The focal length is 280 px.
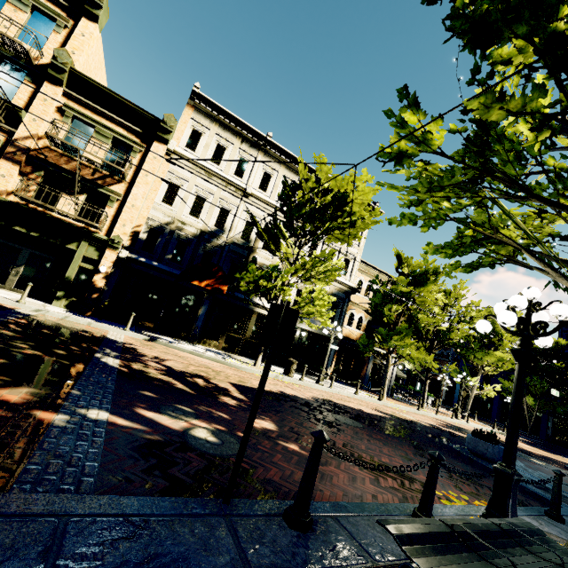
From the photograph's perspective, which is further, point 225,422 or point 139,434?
point 225,422

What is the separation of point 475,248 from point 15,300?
16213mm

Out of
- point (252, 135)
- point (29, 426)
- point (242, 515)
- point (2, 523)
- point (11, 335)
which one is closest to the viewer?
point (2, 523)

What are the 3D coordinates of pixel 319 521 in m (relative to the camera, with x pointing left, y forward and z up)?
(-0.36, 2.94, -2.46)

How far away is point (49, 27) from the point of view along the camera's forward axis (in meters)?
13.9

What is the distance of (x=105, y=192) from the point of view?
47.5 ft

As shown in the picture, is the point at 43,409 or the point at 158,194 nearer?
the point at 43,409

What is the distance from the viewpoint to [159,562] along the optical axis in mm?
1909

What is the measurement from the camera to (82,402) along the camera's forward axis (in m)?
4.35

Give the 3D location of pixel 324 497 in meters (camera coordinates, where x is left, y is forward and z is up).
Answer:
(-0.54, 3.78, -2.84)

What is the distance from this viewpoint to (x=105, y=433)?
364 cm

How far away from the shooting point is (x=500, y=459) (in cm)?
903

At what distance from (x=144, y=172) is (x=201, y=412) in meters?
14.2

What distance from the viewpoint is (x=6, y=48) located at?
42.1 ft

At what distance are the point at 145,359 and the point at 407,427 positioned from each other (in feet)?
34.4

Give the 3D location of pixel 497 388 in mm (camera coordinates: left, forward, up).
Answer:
(-18167, 24172, -8876)

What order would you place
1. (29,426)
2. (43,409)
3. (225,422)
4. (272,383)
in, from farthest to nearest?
(272,383) → (225,422) → (43,409) → (29,426)

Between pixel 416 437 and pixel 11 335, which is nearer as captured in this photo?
pixel 11 335

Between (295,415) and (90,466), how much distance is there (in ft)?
18.4

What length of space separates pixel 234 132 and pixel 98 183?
8774 mm

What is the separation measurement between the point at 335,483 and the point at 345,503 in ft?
3.04

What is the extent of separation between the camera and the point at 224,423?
5.40m

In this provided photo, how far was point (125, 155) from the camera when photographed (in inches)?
546
